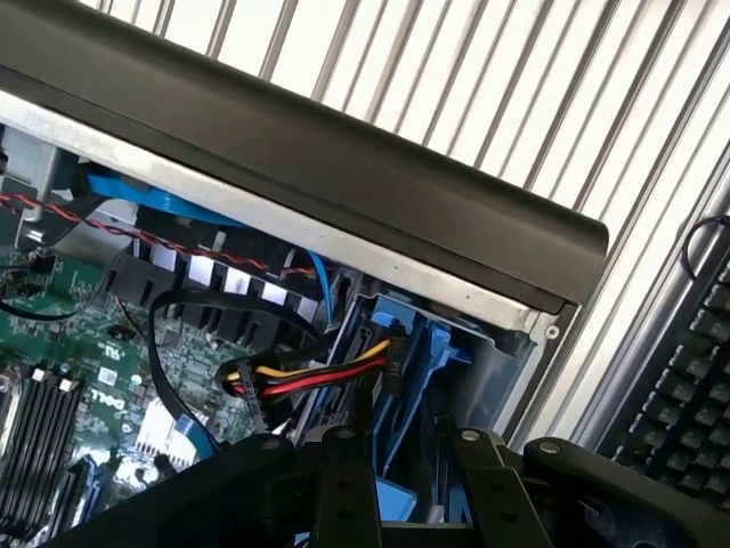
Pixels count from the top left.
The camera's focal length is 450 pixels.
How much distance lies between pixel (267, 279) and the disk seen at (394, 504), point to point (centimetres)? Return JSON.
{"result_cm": 12.2}
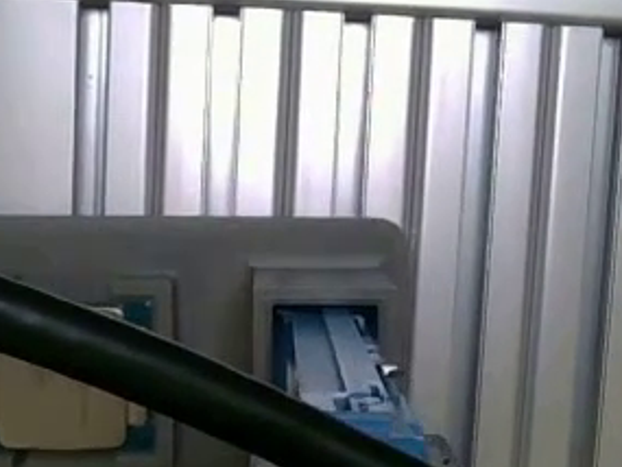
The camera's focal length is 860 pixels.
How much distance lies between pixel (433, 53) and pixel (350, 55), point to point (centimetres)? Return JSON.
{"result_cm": 2.6}
